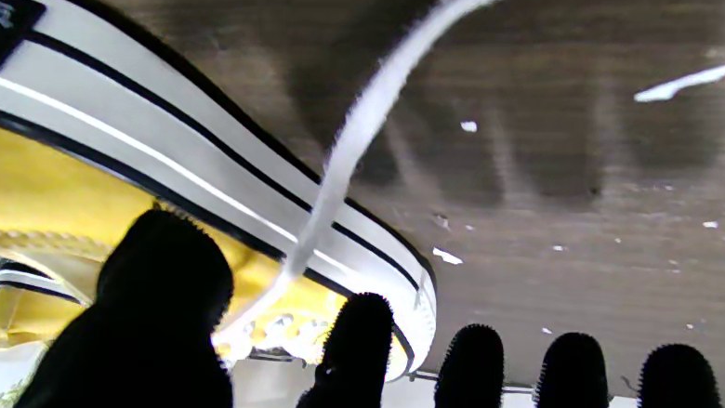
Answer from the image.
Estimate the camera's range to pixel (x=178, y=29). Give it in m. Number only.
0.134
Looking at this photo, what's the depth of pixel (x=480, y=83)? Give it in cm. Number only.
12.4
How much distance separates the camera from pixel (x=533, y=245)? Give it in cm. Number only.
19.9
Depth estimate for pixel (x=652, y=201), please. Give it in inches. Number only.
6.0
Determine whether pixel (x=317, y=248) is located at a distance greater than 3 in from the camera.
Yes.
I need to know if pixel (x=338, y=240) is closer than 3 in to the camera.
No.
